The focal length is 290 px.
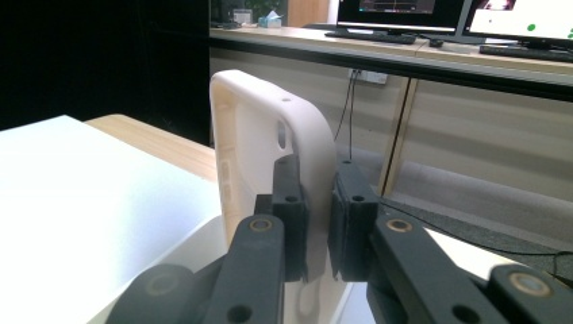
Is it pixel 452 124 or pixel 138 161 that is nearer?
pixel 138 161

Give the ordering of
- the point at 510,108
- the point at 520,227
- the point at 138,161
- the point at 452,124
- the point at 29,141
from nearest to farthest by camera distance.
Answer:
the point at 138,161
the point at 29,141
the point at 510,108
the point at 452,124
the point at 520,227

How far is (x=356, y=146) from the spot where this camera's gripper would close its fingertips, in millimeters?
1407

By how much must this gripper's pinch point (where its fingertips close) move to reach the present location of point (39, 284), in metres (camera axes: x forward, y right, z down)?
(0.137, -0.219, 0.099)

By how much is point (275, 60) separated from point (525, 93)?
3.490ft

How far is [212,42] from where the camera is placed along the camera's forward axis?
4.055 ft

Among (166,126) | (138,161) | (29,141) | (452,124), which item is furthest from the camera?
(166,126)

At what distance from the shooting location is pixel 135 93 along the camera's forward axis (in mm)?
1574

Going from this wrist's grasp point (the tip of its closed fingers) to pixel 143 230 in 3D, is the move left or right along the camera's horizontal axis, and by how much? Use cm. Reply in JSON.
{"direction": "left", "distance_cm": 16.0}

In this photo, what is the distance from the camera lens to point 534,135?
43.01 inches

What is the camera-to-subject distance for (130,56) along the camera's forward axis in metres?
1.477

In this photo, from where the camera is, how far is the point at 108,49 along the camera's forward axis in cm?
140.0

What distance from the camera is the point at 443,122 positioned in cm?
123.2

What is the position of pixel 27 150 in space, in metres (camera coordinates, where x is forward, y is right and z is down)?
(0.455, -0.403, -0.017)

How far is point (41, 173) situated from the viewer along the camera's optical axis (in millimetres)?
399

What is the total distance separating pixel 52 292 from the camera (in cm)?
24.3

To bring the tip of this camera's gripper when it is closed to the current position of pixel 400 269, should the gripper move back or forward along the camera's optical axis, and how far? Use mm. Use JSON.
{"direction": "back", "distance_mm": 55}

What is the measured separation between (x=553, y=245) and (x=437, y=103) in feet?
2.751

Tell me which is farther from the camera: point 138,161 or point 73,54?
point 73,54

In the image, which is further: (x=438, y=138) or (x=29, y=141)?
(x=438, y=138)

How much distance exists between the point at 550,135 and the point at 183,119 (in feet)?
5.192

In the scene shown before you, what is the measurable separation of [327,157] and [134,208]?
32.0cm

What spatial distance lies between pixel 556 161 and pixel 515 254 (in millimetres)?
442

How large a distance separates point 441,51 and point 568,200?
753 millimetres

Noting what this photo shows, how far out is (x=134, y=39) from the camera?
4.766 feet

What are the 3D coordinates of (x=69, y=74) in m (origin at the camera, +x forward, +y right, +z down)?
(1.302, -0.966, -0.386)

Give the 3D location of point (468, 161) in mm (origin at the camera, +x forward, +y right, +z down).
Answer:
(1248, 779, 1)
